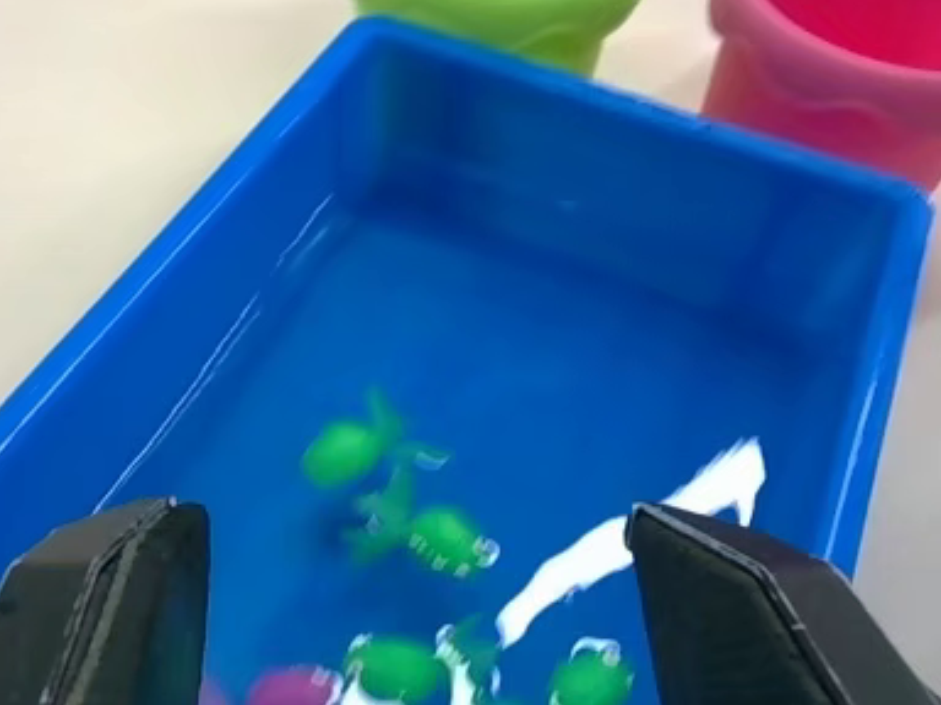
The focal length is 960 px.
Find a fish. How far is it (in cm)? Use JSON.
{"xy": [398, 667], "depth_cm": 23.0}
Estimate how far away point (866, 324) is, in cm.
25.6
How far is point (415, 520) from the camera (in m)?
0.267
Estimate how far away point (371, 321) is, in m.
0.316
